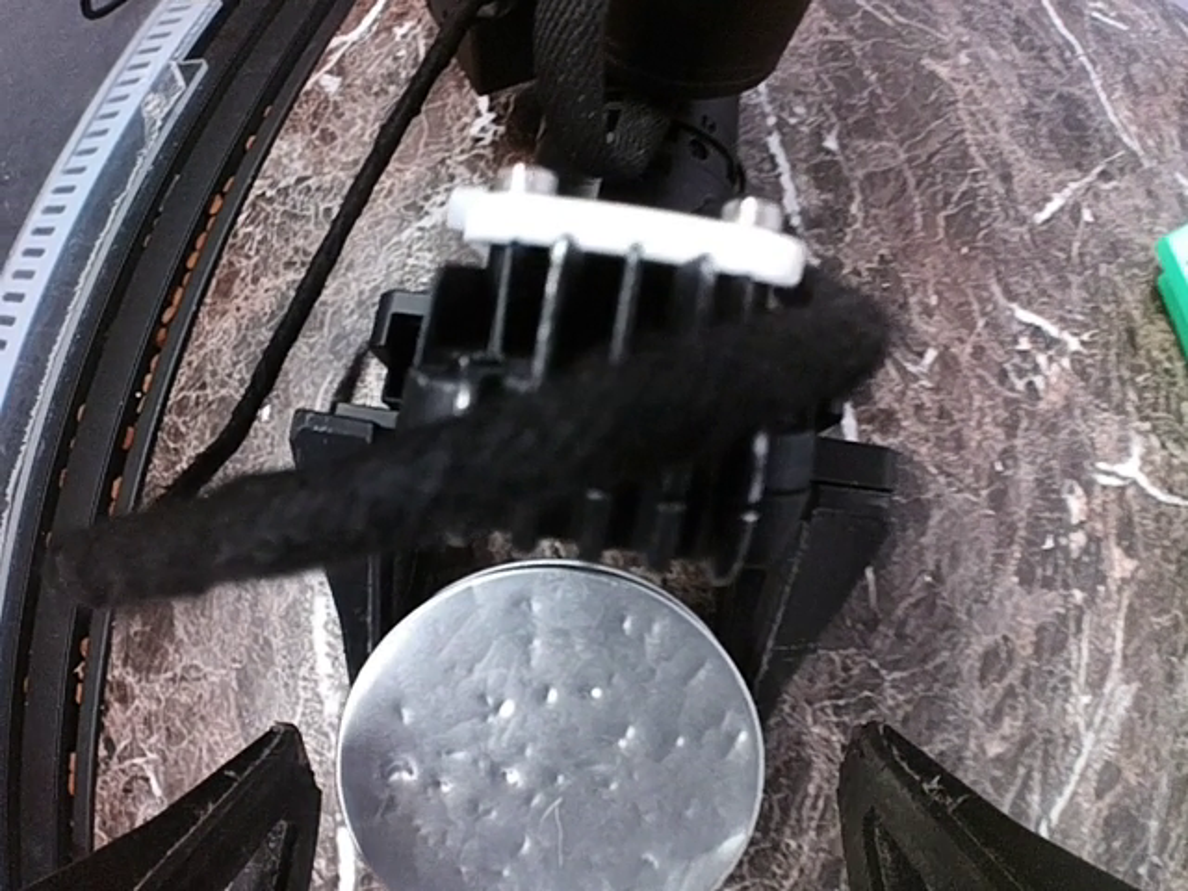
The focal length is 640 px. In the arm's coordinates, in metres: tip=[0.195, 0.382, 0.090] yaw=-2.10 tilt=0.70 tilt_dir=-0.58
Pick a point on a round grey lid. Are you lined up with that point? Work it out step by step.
Round grey lid: pixel (550, 728)
Going straight down, the gripper lands at: (576, 750)
Gap right in the image: about -0.005 m
Gap up in the image: about 0.004 m
Image right, in the arm's axes = (cos(yaw), sin(yaw)) = (cos(-2.10), sin(-2.10)) = (-0.505, -0.863)
Image up, in the arm's axes = (-sin(yaw), cos(yaw)) = (0.863, -0.505)
Move = gap right * image right + gap up * image up = -0.005 * (-0.505, -0.863) + 0.004 * (0.863, -0.505) = (0.006, 0.002) m
New position = tip + move = (0.195, 0.382) + (0.006, 0.002) = (0.201, 0.384) m
Distance to move = sqrt(0.006^2 + 0.002^2) = 0.006 m
Lined up (within 0.02 m)? 0.006 < 0.02, so yes
